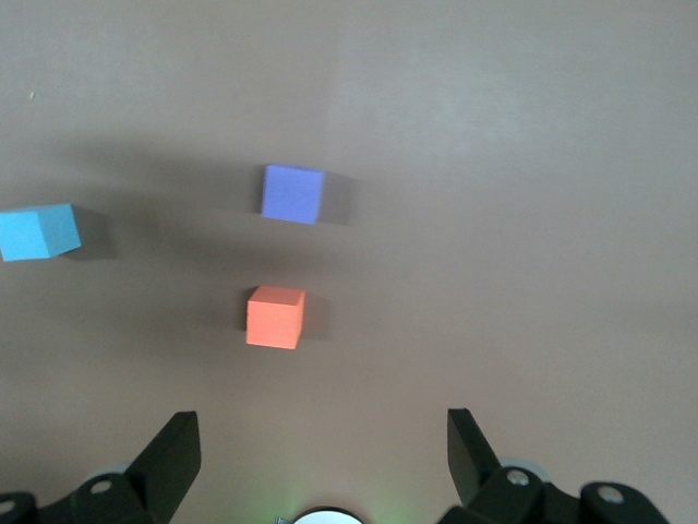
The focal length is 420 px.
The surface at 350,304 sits 579 mm from the camera.
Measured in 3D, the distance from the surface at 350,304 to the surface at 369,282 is 41 mm.
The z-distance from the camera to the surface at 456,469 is 134 mm.
